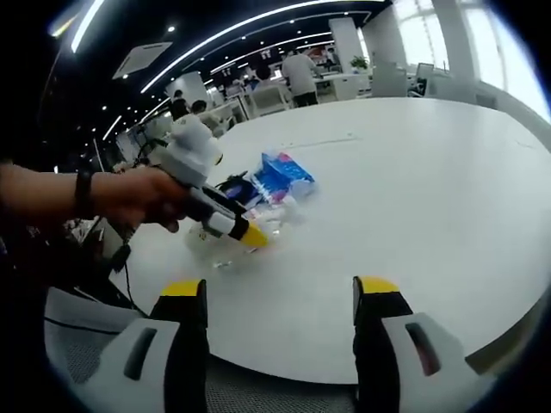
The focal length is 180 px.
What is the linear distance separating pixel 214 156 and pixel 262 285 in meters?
0.184

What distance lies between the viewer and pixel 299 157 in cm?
49.9

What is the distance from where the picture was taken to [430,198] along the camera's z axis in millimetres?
242

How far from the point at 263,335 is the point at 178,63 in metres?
6.058

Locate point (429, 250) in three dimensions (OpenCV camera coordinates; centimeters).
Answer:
(21.1, 6.5, 18.2)

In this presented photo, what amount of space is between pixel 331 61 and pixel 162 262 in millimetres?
5478

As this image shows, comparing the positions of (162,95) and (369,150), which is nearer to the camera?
(369,150)

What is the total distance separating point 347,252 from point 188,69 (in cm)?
638.1

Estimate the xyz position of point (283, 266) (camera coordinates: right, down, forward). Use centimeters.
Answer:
(0.8, 9.1, 25.4)

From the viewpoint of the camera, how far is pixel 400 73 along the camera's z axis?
4.746 ft

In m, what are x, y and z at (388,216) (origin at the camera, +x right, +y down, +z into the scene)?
(0.178, 0.020, 0.255)

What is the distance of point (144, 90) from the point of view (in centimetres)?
367.5

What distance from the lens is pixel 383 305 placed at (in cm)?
6.5

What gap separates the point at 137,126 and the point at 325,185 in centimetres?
645.1

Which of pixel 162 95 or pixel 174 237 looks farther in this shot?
pixel 162 95

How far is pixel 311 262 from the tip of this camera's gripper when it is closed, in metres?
0.126

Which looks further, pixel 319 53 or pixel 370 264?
pixel 319 53

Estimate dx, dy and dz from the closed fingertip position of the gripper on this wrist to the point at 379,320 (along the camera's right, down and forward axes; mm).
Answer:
(31, -7, -72)

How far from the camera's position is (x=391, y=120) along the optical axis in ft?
1.751

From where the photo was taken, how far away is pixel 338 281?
20.8cm

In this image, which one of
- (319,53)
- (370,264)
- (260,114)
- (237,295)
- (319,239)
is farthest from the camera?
(319,53)

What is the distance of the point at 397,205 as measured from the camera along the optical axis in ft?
0.866

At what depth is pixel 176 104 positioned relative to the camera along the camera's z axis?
2788 millimetres

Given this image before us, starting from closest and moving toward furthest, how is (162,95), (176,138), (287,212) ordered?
(176,138)
(287,212)
(162,95)

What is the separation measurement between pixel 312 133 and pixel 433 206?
47.9 cm

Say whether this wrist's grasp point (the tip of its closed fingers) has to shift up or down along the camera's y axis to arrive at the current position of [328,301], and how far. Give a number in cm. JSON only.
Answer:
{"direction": "down", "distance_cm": 6.4}

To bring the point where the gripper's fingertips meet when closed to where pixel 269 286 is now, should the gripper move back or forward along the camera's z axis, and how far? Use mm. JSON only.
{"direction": "forward", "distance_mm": 107}
